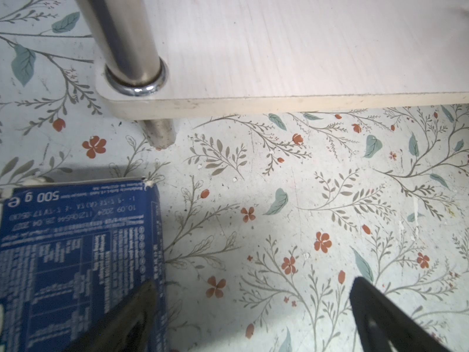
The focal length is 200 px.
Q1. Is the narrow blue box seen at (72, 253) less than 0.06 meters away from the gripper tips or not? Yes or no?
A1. no

